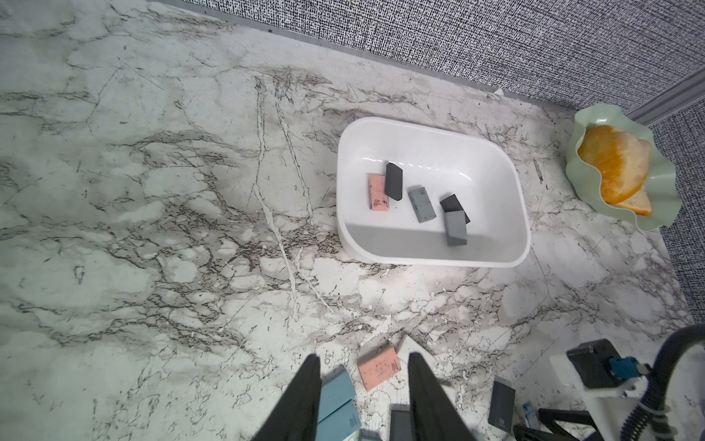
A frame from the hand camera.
Pretend the robot grabs the dark eraser located at (x=395, y=173) and brings it to the black eraser located at (x=503, y=392). Does the gripper carry it left or right in the frame? -> right
Which lateral direction should the end effector move to get clear of the grey eraser located at (x=422, y=205)? -> left
The direction from the dark eraser located at (x=395, y=173) to the black eraser located at (x=503, y=392) in the image: down or up? -> down
Picture-wise, is the grey eraser located at (x=422, y=205) up or down from the black eraser located at (x=503, y=392)? -> up
